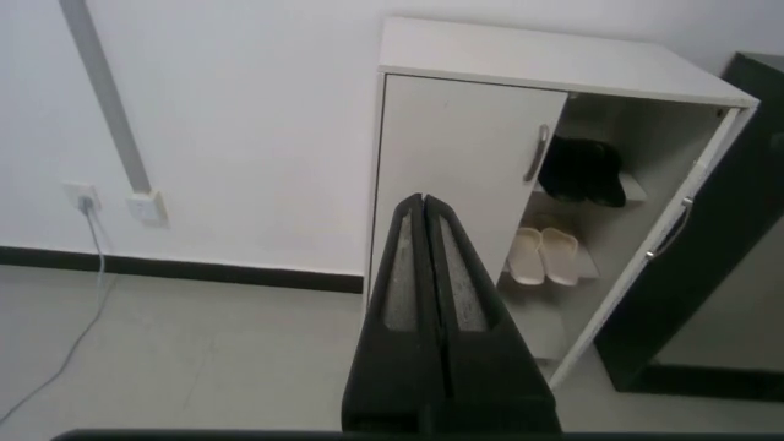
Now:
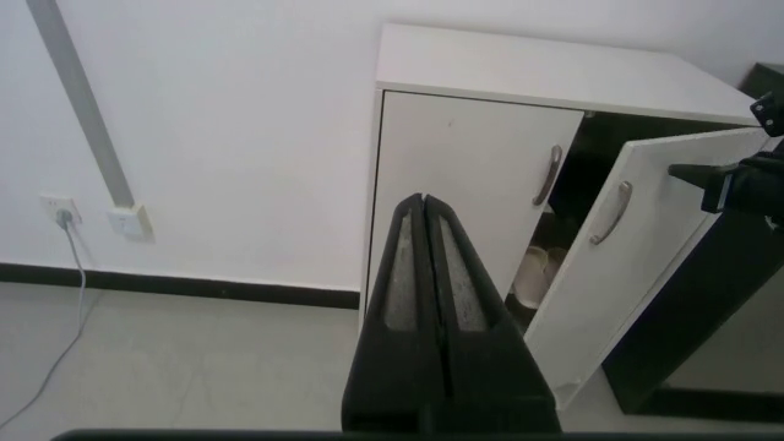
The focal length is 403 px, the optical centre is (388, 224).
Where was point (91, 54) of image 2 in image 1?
[114, 47]
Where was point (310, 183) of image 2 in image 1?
[317, 169]
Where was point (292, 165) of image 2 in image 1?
[300, 153]
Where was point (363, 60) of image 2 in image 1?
[367, 52]
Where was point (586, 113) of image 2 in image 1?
[570, 94]
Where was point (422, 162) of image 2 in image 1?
[421, 141]
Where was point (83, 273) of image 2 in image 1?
[102, 258]
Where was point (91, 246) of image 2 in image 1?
[109, 231]
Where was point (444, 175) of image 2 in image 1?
[441, 154]
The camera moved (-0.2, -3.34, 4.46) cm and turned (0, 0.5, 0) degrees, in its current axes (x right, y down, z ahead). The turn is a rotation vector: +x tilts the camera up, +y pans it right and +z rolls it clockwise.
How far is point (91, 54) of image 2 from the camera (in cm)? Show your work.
Match in image 1: (114, 47)
Lens distortion: small
Corrected for the turn = (114, 47) rotated by (0, -0.5, 0) degrees = (109, 46)
Disparity in x = 109 - 91 = 18 px
Pixels from centre = 109 - 388 = -279 px
Depth = (focal length × move right - pixels from centre × move ahead) / disparity = (403 × (-0.2) - (-279) × 4.46) / 18 = (-80.6 - (-1244.34)) / 18 = 1163.74 / 18 = 64.7 cm
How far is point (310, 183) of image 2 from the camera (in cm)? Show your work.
Match in image 1: (317, 169)
Lens distortion: small
Corrected for the turn = (317, 169) rotated by (0, -0.5, 0) degrees = (313, 169)
Disparity in y = 169 - 183 = -14 px
Pixels from centre = 169 - 224 = -55 px
Depth = (focal length × move down - pixels from centre × move ahead) / disparity = (403 × (-3.34) - (-55) × 4.46) / (-14) = (-1346.02 - (-245.3)) / (-14) = -1100.72 / (-14) = 78.6 cm
